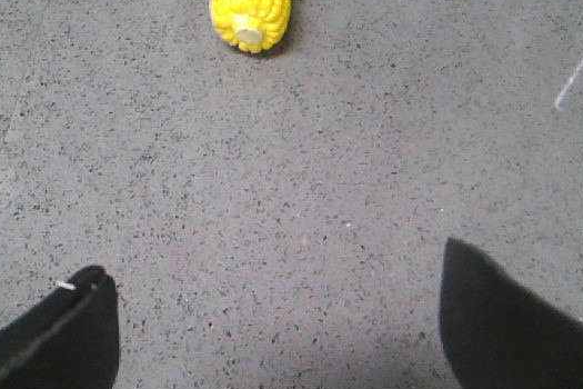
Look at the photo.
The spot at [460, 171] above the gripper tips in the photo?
Yes
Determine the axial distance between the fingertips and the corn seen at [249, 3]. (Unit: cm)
24.2 centimetres
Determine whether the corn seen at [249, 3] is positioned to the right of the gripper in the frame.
No
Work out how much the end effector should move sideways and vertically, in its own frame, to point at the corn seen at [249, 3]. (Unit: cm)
1.8 centimetres left; 3.8 centimetres up
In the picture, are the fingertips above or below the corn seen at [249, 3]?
Below
